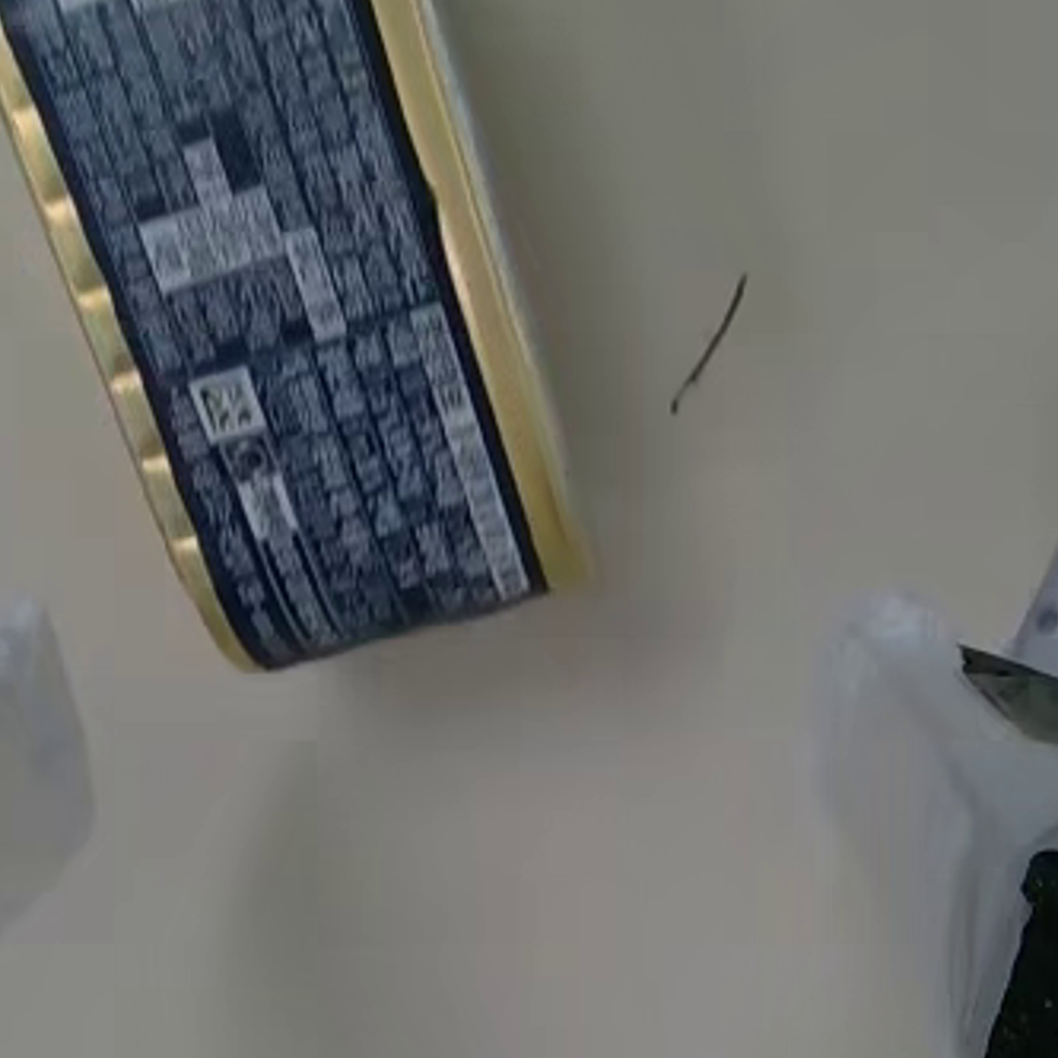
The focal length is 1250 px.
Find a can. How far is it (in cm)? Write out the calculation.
Location: (281, 281)
Endpoints: (77, 312), (483, 195)
Apparent span = √((483 − 77)² + (312 − 195)²) = 423 px
Actual span ≈ 4.8 cm
Distance = focal length × actual span ÷ apparent span = 1250 × 4.8 ÷ 423 = 14.2 cm
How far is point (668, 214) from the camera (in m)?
0.187
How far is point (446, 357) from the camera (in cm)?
14.3
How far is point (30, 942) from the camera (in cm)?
21.2
